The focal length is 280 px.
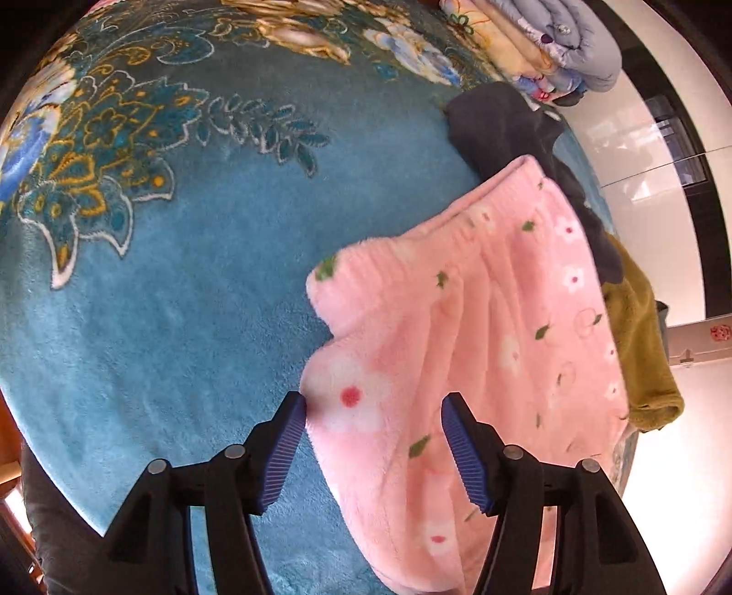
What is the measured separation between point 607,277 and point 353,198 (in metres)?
0.383

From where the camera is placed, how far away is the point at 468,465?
0.263 ft

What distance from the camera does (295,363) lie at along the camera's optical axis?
14.4cm

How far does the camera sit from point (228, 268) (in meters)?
0.131

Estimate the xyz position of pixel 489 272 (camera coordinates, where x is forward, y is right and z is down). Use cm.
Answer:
(20.8, 9.5, -3.9)

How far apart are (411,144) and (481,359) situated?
0.655 ft

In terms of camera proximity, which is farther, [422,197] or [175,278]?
[422,197]

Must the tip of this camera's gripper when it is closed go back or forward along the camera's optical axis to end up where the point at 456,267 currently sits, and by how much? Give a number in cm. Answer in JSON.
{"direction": "forward", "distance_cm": 5.7}

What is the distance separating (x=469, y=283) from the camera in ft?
0.630

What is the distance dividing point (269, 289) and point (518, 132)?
0.330 m

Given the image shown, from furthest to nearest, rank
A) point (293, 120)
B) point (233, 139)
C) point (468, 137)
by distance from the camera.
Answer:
point (468, 137)
point (293, 120)
point (233, 139)

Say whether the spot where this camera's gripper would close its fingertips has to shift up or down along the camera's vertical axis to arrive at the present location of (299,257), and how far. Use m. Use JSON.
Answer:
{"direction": "up", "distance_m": 0.071}

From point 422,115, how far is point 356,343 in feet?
0.895

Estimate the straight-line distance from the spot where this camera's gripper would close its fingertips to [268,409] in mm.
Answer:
52

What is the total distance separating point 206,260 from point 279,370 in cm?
6.9

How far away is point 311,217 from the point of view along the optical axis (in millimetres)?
161

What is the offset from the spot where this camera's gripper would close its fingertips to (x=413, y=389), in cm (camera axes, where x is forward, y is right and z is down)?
(1.4, 2.4, 0.1)

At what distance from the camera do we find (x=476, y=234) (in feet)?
0.678

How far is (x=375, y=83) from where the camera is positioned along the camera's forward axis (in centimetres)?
22.0

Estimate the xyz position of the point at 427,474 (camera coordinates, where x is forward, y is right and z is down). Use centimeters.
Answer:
(14.9, 3.5, 9.2)

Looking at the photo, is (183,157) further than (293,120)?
No

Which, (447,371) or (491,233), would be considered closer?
(447,371)

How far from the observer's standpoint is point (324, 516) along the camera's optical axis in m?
0.135

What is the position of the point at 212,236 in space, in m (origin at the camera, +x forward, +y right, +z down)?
(0.128, -0.083, -0.045)

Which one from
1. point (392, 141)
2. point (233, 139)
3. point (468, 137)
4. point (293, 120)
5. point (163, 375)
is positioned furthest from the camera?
point (468, 137)

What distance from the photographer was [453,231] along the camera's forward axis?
0.638 ft

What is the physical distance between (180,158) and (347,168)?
116 mm
